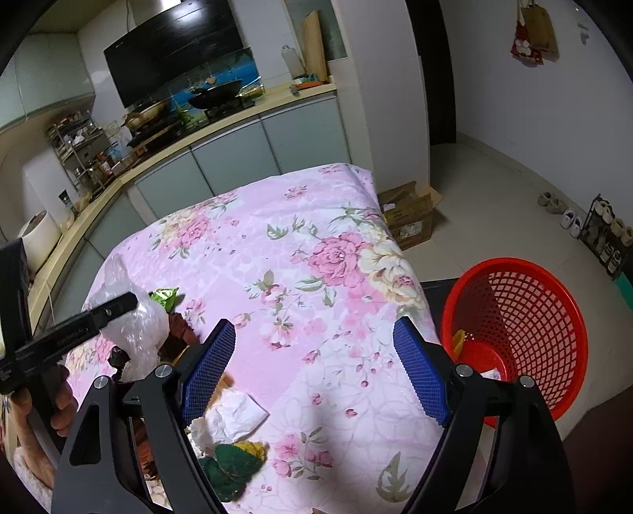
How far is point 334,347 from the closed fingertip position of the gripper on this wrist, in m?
0.10

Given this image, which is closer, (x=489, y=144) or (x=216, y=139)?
(x=216, y=139)

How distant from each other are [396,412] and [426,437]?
35 mm

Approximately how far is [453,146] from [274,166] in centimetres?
174.3

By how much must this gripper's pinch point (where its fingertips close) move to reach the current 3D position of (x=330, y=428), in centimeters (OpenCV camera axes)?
(1.2, 9.8, 3.1)

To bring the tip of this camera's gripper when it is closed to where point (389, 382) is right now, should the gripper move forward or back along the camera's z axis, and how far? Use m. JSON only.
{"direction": "forward", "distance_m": 0.046}

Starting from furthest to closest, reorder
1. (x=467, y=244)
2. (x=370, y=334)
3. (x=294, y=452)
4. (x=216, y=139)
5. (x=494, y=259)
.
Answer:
(x=467, y=244) > (x=216, y=139) > (x=494, y=259) > (x=370, y=334) > (x=294, y=452)

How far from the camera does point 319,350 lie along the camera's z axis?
21.5 centimetres

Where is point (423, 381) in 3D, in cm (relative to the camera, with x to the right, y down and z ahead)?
(4.1, 4.6, 7.7)

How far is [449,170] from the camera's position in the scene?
1.56m

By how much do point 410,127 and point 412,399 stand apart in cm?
107.5

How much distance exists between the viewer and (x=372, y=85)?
75.2 cm

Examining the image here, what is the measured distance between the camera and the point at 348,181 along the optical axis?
41.1 centimetres

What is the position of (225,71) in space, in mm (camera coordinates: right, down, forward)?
(-574, -1210, 1142)

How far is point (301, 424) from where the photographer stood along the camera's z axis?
16.8cm

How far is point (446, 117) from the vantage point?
1.74 metres

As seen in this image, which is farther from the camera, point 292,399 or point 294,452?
point 292,399

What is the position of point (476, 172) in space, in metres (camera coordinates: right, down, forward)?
(1.240, -0.670, 1.476)

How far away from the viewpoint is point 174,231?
44.1cm

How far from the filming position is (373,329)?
21.3 centimetres

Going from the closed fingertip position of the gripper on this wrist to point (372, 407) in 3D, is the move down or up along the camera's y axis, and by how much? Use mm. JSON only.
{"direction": "down", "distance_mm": 81}

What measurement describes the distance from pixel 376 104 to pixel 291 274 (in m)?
0.87

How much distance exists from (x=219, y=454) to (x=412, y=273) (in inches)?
10.37

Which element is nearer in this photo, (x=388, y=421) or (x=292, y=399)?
(x=388, y=421)

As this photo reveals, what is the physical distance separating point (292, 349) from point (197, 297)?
167 millimetres

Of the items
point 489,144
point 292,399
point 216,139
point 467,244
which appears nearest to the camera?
point 292,399

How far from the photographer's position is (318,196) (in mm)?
396
